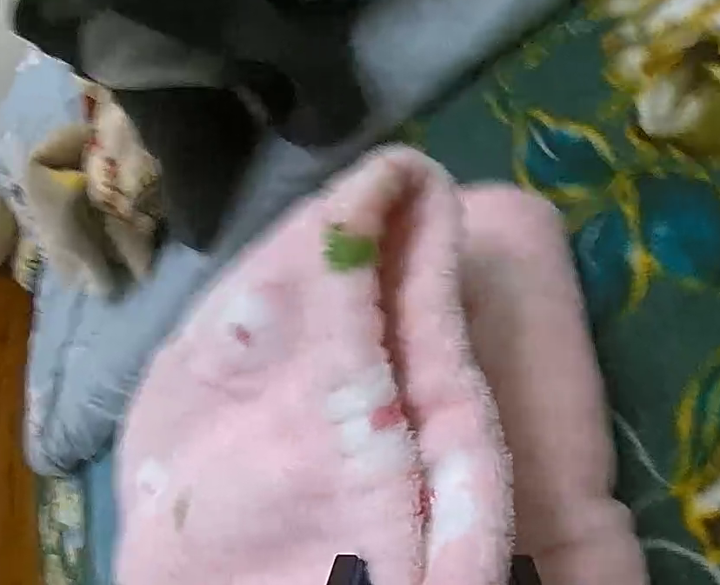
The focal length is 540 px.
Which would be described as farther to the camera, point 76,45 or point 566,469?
point 76,45

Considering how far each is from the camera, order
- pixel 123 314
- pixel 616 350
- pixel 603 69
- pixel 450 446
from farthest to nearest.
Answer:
1. pixel 123 314
2. pixel 603 69
3. pixel 616 350
4. pixel 450 446

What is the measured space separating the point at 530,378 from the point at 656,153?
0.360 feet

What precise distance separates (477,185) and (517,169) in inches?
0.91

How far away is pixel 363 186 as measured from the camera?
0.131 meters

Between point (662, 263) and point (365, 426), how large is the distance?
122 mm

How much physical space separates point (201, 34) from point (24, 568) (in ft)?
3.720

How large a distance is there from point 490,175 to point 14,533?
1.184 m

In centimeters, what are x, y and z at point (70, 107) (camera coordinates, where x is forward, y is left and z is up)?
(89.6, 56.4, 39.5)

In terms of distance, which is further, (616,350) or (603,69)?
(603,69)

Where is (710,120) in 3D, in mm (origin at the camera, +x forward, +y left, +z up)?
(163, -126, 74)

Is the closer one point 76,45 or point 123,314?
point 76,45

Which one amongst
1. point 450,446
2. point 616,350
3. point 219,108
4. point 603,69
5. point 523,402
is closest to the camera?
point 450,446

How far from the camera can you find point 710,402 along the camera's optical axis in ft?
0.453

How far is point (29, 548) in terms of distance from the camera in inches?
35.64

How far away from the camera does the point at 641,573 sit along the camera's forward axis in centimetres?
11.8

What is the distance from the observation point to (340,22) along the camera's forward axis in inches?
11.01

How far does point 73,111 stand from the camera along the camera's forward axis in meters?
0.893

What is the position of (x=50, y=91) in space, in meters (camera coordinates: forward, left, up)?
(0.903, 0.624, 0.446)

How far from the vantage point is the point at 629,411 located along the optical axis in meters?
0.159

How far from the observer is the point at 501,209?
17.3 cm

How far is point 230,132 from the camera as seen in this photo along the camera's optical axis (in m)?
0.325

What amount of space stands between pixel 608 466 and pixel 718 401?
44 millimetres
